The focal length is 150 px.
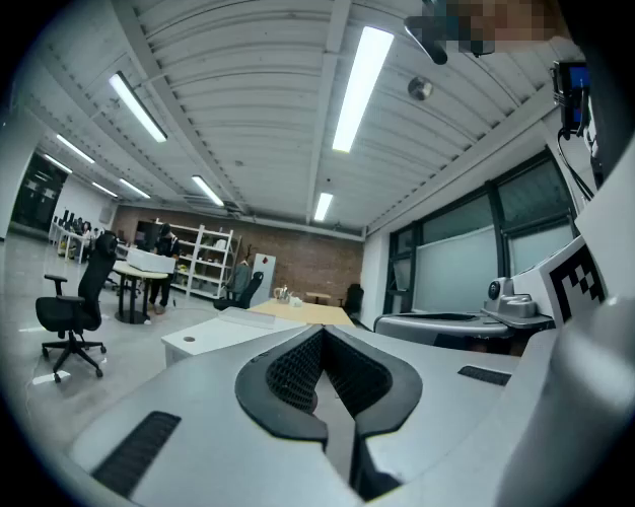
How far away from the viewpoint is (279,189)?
309.8 cm

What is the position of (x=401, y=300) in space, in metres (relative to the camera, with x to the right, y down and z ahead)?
(1.941, 1.112, 3.232)

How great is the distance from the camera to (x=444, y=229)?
7.263 feet

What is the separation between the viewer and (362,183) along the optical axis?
2.468 meters

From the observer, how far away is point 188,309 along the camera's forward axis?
2.519 m

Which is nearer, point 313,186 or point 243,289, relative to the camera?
point 313,186

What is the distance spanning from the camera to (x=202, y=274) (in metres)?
3.934

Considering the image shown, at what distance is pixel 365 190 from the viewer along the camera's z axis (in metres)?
2.652

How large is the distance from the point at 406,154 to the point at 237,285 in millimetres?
4286

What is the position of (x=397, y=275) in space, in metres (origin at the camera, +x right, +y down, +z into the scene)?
(1.940, 0.542, 3.475)

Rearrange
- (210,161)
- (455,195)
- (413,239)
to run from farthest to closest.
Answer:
(413,239) → (210,161) → (455,195)

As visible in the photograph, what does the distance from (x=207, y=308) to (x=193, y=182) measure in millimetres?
3087

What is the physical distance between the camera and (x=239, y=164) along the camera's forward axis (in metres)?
2.380

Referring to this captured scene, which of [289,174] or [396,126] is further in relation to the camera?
[289,174]

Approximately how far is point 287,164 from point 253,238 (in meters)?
2.781

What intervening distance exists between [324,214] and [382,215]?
1.480 m

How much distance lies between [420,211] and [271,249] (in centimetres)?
390.1

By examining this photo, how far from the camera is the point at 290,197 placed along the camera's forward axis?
11.159 ft

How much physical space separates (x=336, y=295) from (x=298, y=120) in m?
4.199

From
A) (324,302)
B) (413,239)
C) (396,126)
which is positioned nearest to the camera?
(396,126)

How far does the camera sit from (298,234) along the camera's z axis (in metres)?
4.601

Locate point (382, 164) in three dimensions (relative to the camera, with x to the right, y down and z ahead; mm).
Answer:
(955, -1302, 1947)

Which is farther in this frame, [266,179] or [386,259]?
[386,259]
